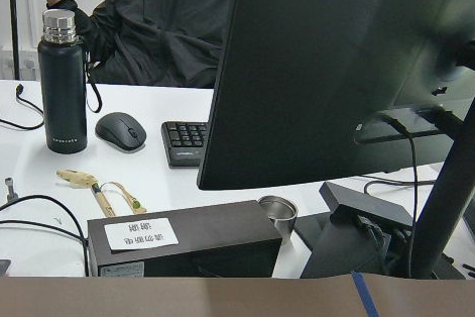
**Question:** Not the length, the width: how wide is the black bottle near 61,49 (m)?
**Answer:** 0.068m.

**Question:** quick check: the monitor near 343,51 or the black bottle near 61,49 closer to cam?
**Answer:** The monitor.

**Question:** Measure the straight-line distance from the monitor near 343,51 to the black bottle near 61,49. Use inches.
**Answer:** 16.9in.

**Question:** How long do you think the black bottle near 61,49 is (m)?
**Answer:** 0.228m.

